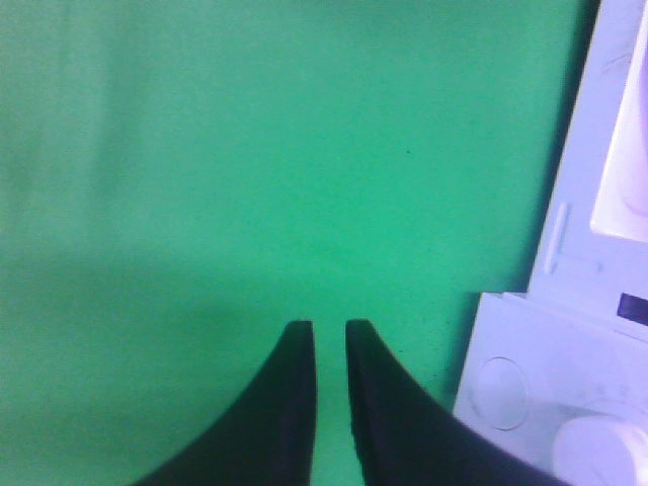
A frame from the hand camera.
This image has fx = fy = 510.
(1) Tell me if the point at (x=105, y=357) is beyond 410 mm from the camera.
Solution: No.
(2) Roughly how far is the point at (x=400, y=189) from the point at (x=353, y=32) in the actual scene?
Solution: About 82 mm.
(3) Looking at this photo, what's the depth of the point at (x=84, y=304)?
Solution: About 211 mm.
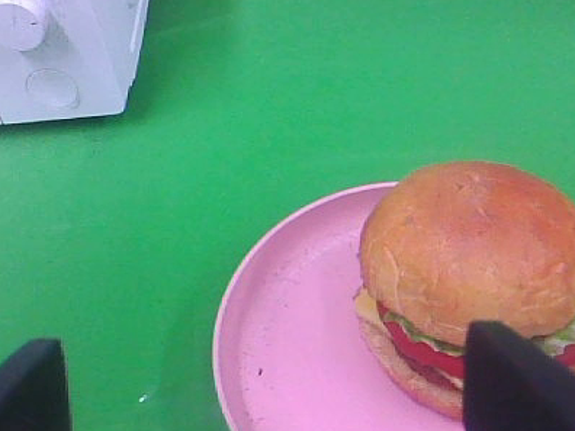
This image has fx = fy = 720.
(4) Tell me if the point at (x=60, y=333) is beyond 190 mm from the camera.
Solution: Yes.
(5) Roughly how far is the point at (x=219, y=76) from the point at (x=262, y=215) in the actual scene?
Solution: About 149 mm.
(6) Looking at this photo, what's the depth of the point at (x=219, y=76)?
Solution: About 567 mm.
